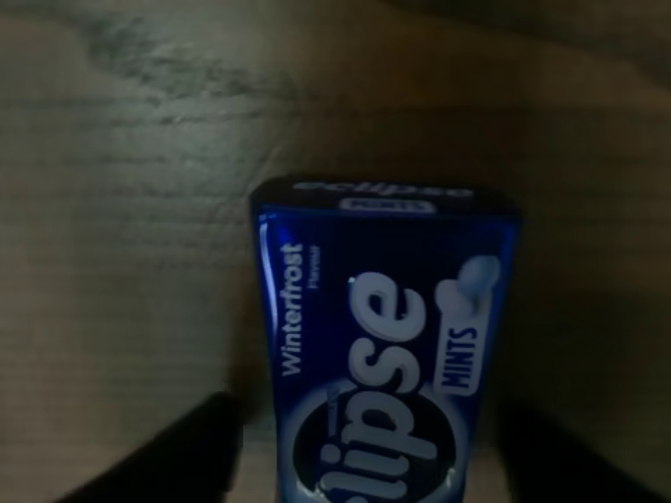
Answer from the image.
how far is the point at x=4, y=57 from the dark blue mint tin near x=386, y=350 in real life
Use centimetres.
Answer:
around 8.0cm
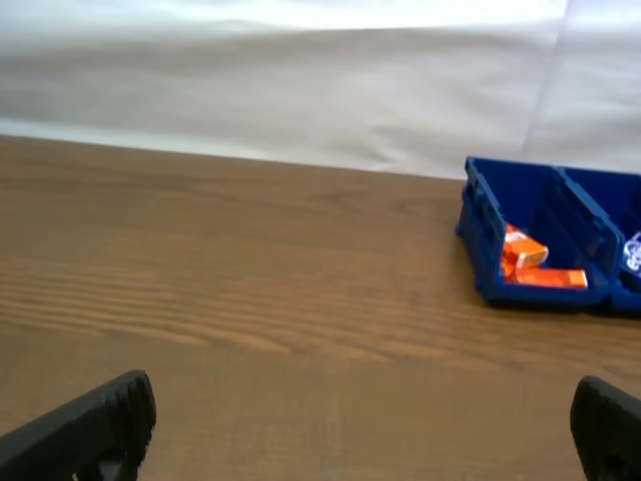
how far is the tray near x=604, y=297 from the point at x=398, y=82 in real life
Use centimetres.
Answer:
around 34.4cm
